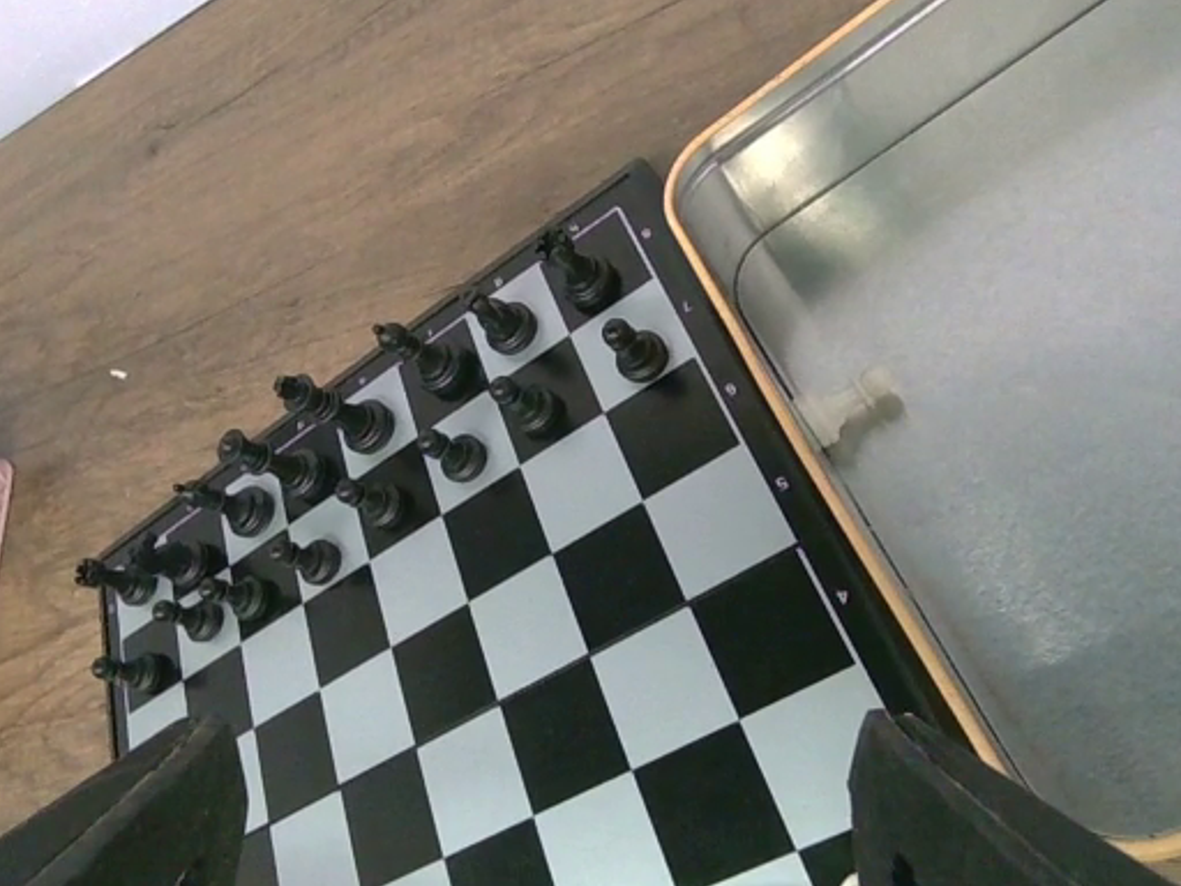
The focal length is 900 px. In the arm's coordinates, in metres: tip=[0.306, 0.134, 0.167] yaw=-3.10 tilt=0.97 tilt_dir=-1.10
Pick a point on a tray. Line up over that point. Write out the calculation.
Tray: pixel (1089, 587)
Going straight down, the gripper lands at: (873, 810)
Gap right in the image: about 0.054 m
Gap up in the image: about 0.046 m
Image right, in the arm's axes = (cos(yaw), sin(yaw)) = (cos(-3.10), sin(-3.10)) = (-0.999, -0.042)
Image up, in the arm's axes = (-sin(yaw), cos(yaw)) = (0.042, -0.999)
Move = gap right * image right + gap up * image up = 0.054 * (-0.999, -0.042) + 0.046 * (0.042, -0.999) = (-0.052, -0.048) m
Goal = tip + move = (0.306, 0.134) + (-0.052, -0.048) = (0.254, 0.086) m
Length of the move = sqrt((-0.052)^2 + (-0.048)^2) = 0.071 m
Already lined up (within 0.02 m)? 0.071 >= 0.02, so no
